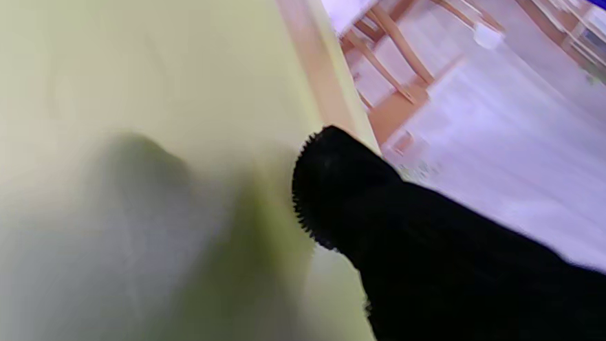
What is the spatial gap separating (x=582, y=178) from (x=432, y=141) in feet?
0.710

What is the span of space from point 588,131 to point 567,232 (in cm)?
19.0

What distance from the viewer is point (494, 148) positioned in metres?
0.651

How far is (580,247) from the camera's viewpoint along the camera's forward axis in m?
0.572

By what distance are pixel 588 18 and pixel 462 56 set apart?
0.237m

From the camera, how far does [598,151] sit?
25.72 inches

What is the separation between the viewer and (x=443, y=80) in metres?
0.672

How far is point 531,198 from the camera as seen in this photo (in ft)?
1.995

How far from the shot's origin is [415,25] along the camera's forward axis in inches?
26.28

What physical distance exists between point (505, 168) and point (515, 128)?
0.078m

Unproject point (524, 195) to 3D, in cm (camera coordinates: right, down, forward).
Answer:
(32.4, 3.9, 61.1)

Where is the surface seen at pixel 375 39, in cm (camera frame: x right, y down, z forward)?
(11.3, -21.2, 65.4)

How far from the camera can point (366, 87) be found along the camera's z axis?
653 mm

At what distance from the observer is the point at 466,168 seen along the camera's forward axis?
632 mm

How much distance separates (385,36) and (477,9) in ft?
0.505

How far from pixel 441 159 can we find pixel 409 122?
7.9 centimetres

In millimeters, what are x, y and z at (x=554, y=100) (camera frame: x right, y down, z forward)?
(407, -114, 695)

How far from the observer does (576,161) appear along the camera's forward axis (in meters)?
0.641
